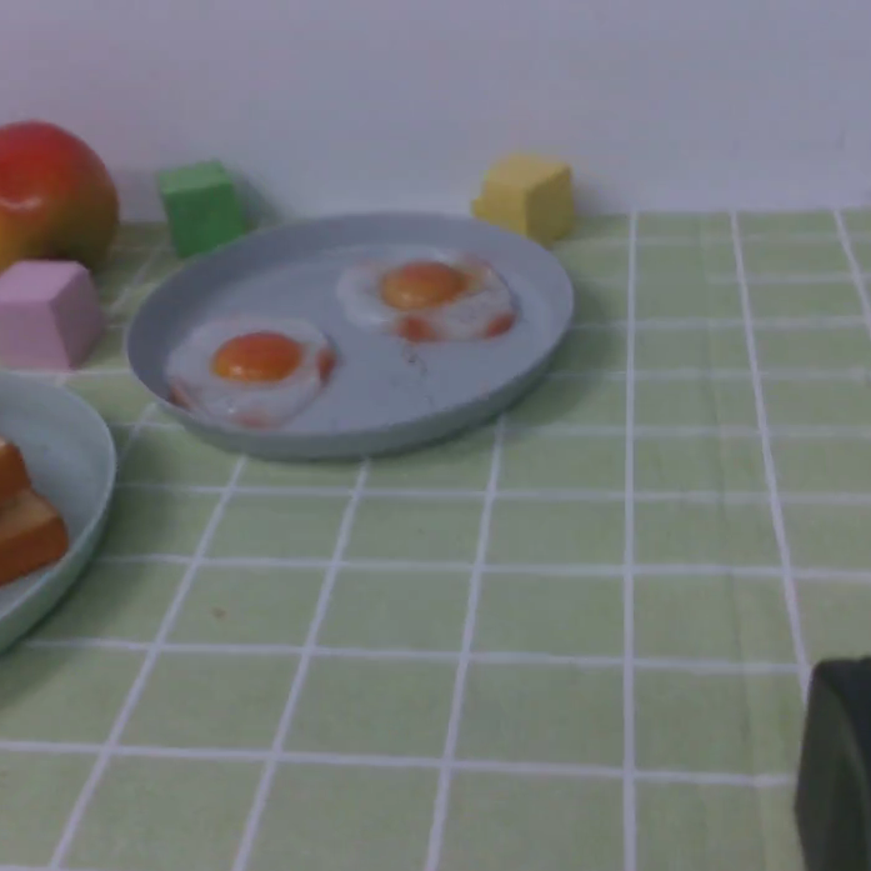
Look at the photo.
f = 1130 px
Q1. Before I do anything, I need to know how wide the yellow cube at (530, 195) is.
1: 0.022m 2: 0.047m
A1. 2

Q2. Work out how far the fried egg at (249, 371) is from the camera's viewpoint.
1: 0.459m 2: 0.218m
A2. 1

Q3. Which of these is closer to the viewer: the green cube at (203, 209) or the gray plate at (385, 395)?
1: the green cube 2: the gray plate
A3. 2

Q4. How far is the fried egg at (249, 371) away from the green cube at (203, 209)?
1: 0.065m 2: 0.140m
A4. 2

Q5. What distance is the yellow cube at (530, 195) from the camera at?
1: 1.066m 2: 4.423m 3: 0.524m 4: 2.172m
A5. 3

